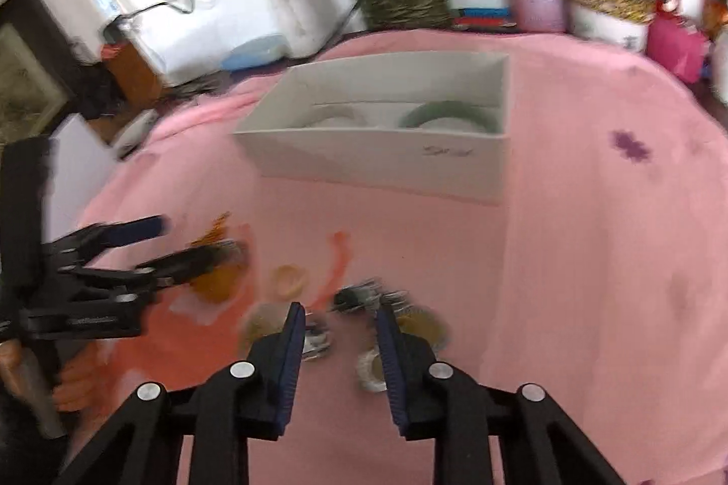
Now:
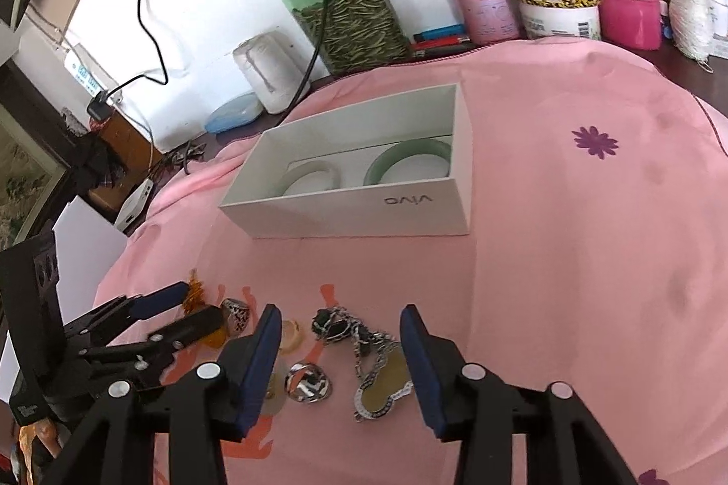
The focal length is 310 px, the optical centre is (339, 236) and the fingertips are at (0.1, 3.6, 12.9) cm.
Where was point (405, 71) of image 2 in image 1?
[447, 38]
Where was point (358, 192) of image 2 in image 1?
[391, 137]
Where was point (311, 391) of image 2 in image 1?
[312, 345]
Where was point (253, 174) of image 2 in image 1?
[272, 109]
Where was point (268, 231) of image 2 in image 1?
[279, 169]
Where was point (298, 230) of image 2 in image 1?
[313, 172]
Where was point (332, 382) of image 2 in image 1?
[337, 339]
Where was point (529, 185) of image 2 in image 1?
[565, 171]
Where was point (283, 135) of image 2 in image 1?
[311, 74]
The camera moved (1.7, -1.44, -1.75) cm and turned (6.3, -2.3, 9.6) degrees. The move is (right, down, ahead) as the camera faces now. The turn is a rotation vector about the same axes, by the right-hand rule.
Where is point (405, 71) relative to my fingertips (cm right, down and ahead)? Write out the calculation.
Match in image 1: (447, 38)
Lens distortion: too large to triangulate
Estimated depth: about 28.2 cm
Right of the camera: about 6.8 cm
Down from the camera: about -17.1 cm
From the fingertips = (right, down, depth) - fingertips = (6.8, -17.1, 28.2) - (0.1, 3.6, 12.9) = (6.7, -20.7, 15.3) cm
If I closed now, would that point be between the fingertips? no
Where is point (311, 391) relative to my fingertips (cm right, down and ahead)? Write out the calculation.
Match in image 1: (312, 345)
Lens distortion: significant, but it mostly cancels in the depth
Corrected for the turn = (312, 345) rotated by (-6.3, 2.3, -9.6) degrees = (346, 387)
Disparity in x = 346 - 311 = 35 px
Pixels from centre = 346 - 339 = 7 px
Depth = (focal length * move right - pixels from centre * move ahead) / disparity = (310 * 1.7 - 7 * (-1.75)) / 35 = (527 - (-12.25)) / 35 = 539.25 / 35 = 15.4 cm
Right of the camera: about -1.5 cm
Down from the camera: about 8.5 cm
From the fingertips = (right, down, depth) - fingertips = (-1.5, 8.5, 15.4) - (0.1, 3.6, 12.9) = (-1.6, 4.9, 2.5) cm
If I closed now, would that point be between the fingertips? no
